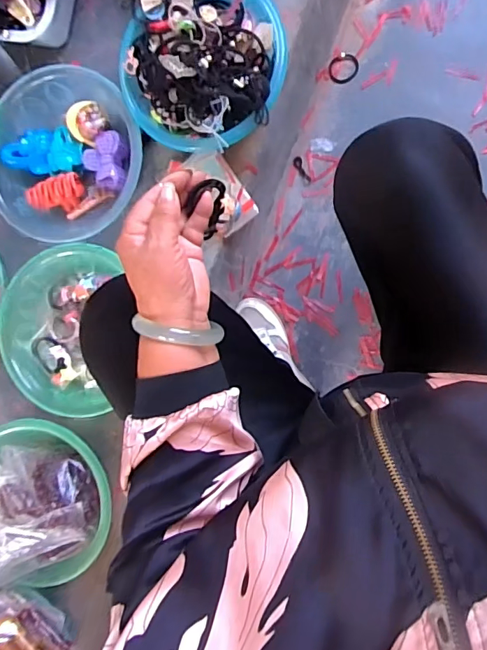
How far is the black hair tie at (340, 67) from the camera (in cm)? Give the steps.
Edge pixels: (343, 51), (343, 84)
Actual size: about 5.7 cm
Size in the image = 84 - 51 = 33 px
Focal length: about 460 px
Distance = focal length * actual size / size in the image = 460 * 5.7 / 33 = 79.5 cm
